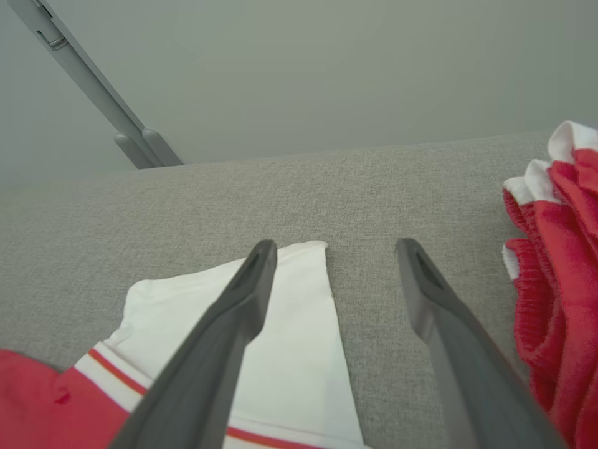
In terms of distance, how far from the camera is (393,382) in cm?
13.1

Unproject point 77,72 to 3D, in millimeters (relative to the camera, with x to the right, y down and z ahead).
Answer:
(-400, -274, 572)

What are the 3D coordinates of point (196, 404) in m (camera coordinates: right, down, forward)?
(-0.020, 0.036, 0.062)

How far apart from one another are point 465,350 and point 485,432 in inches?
0.63

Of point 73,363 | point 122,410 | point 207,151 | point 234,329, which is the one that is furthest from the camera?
point 207,151

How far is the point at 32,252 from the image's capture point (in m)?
0.250

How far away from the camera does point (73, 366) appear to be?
0.558ft

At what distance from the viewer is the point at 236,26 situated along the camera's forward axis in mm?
436

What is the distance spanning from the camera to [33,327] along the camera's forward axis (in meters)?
0.199

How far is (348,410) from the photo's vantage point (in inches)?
5.07

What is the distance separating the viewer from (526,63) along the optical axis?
0.358 m

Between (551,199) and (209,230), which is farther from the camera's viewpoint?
(209,230)

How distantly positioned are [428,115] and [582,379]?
0.441 meters

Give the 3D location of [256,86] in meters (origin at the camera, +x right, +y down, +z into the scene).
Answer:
(-0.068, -0.223, 0.505)

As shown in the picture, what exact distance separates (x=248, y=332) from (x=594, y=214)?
12.6 centimetres

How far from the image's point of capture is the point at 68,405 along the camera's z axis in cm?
15.8

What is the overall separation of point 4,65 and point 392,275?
0.808 m

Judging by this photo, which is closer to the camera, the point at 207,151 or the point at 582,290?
the point at 582,290

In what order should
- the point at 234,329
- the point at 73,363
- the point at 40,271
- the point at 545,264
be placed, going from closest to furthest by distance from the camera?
the point at 234,329 < the point at 545,264 < the point at 73,363 < the point at 40,271

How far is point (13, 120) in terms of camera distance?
704mm

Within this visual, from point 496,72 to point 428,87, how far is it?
3.42 inches

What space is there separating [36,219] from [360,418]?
1.026 ft

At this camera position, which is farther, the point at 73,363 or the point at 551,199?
the point at 73,363
